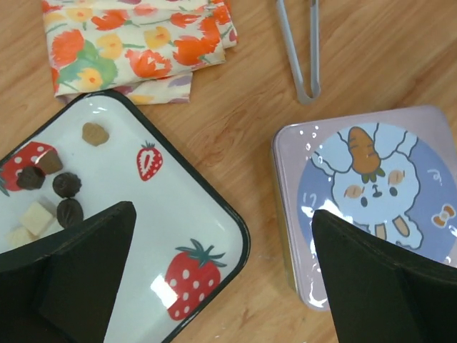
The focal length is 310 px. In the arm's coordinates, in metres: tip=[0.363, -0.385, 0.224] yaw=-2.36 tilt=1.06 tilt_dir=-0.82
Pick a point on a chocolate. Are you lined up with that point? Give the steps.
Chocolate: pixel (66, 184)
Going straight down, the gripper lands at: (215, 224)
Offset right in the image ≈ -0.165 m
Offset up in the image ≈ 0.041 m
Image right, in the arm's axes = (cos(yaw), sin(yaw)) = (cos(-2.36), sin(-2.36)) = (-0.710, -0.704)
Image up, in the arm's axes = (-sin(yaw), cos(yaw)) = (0.704, -0.710)
Move = offset right × image right + offset up × image up = -0.165 × (-0.710, -0.704) + 0.041 × (0.704, -0.710) = (0.146, 0.087) m
Target = tip + move = (0.363, -0.385) + (0.146, 0.087) = (0.509, -0.298) m
Distance to move = √(0.146² + 0.087²) = 0.170 m
Lined up (within 0.02 m)? 0.170 ≥ 0.02, so no
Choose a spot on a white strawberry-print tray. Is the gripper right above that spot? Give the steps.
White strawberry-print tray: pixel (190, 248)
Going straight down, the gripper lands at: (215, 224)
Offset right in the image ≈ -0.027 m
Offset up in the image ≈ -0.026 m
Image right, in the arm's axes = (cos(yaw), sin(yaw)) = (cos(-2.36), sin(-2.36)) = (-0.710, -0.704)
Image up, in the arm's axes = (-sin(yaw), cos(yaw)) = (0.704, -0.710)
Move = offset right × image right + offset up × image up = -0.027 × (-0.710, -0.704) + (-0.026) × (0.704, -0.710) = (0.001, 0.037) m
Target = tip + move = (0.363, -0.385) + (0.001, 0.037) = (0.364, -0.348) m
Distance to move = √(0.001² + 0.037²) = 0.037 m
Lined up (within 0.02 m)? 0.037 ≥ 0.02, so no
